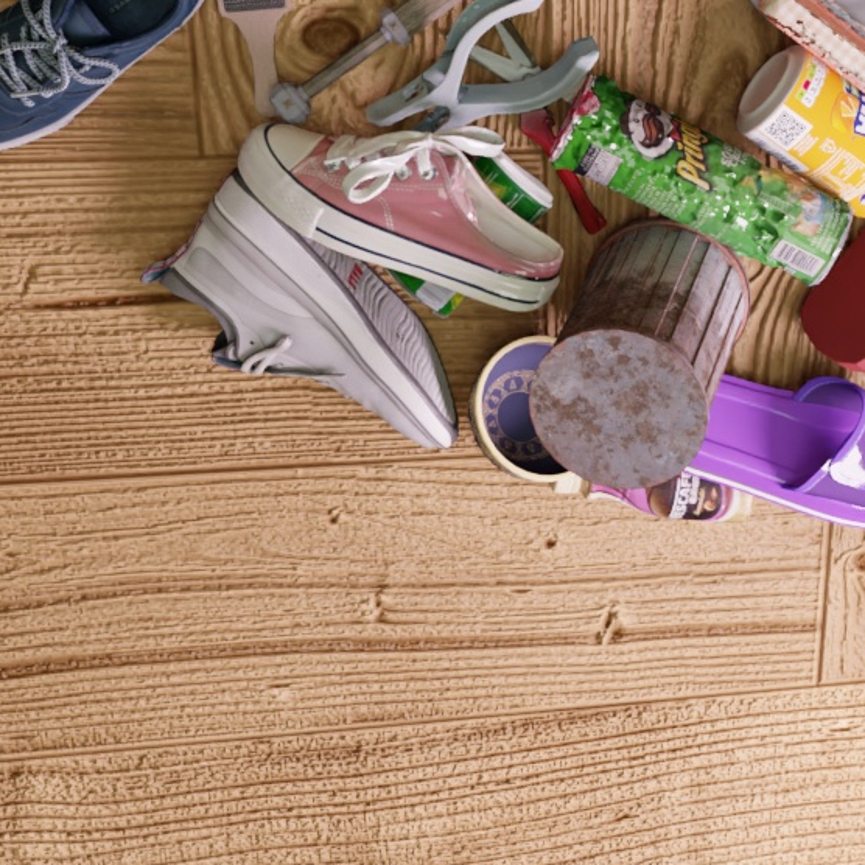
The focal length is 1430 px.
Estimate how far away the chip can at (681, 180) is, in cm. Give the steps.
Edge pixels: (568, 115), (840, 253)
Actual size across the view ~ 22.4 cm
Size in pixels = sqrt((840 - 568)**2 + (253 - 115)**2) = 305 px
Distance from the camera = focal length * actual size / size in pixels = 1430 * 22.4 / 305 = 105.0 cm
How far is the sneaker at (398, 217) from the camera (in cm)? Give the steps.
Edge pixels: (244, 142), (562, 250)
Actual size across the view ~ 23.0 cm
Size in pixels = sqrt((562 - 244)**2 + (250 - 142)**2) = 336 px
Distance from the camera = focal length * actual size / size in pixels = 1430 * 23.0 / 336 = 97.9 cm
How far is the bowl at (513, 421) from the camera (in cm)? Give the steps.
Edge pixels: (523, 337), (535, 482)
Actual size across the view ~ 11.4 cm
Size in pixels = sqrt((535 - 523)**2 + (482 - 337)**2) = 145 px
Distance from the camera = focal length * actual size / size in pixels = 1430 * 11.4 / 145 = 112.4 cm
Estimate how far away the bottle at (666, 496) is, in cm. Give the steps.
Edge pixels: (555, 491), (751, 500)
Actual size across the view ~ 16.0 cm
Size in pixels = sqrt((751 - 555)**2 + (500 - 491)**2) = 196 px
Distance from the camera = focal length * actual size / size in pixels = 1430 * 16.0 / 196 = 116.7 cm
